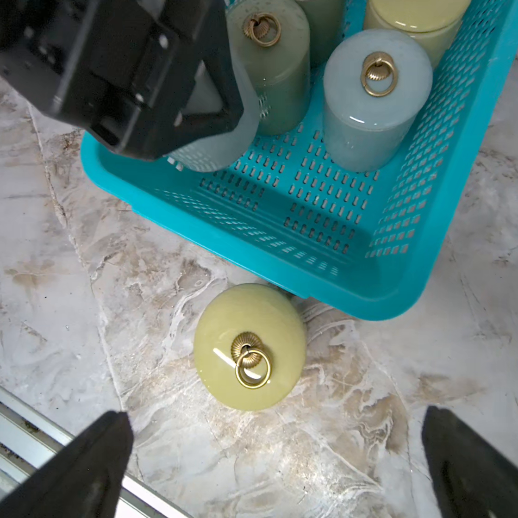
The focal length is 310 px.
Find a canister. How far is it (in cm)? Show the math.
Location: (379, 71)
Opposite edges: (324, 72), (412, 122)
Size in pixels = √((412 − 324)² + (122 − 72)²) = 101 px
Real size ≈ 7.5 cm
Depth = focal length × real size / size in pixels = 310 × 7.5 / 101 = 23.0 cm
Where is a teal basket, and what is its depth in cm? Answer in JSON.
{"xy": [339, 235], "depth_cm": 30.4}
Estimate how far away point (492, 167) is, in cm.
30.2
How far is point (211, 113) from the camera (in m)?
0.164
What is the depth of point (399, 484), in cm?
26.9
